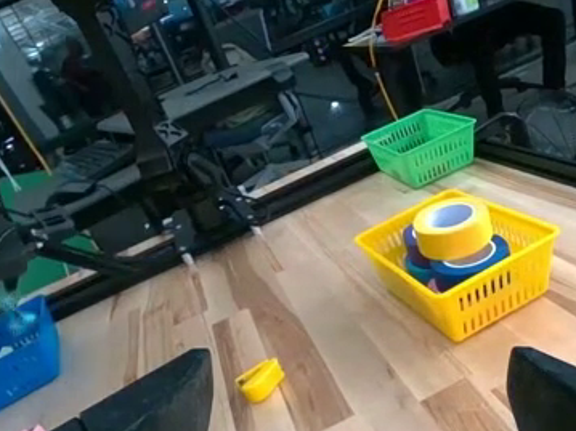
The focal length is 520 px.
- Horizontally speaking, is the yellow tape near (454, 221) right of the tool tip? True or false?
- True.
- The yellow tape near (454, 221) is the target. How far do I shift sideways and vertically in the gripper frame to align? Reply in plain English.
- You'd move 0.101 m right and 0.050 m down.
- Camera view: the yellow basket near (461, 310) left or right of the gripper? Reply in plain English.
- I'd say right.
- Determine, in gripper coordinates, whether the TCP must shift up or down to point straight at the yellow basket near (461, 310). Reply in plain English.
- The gripper should go down.
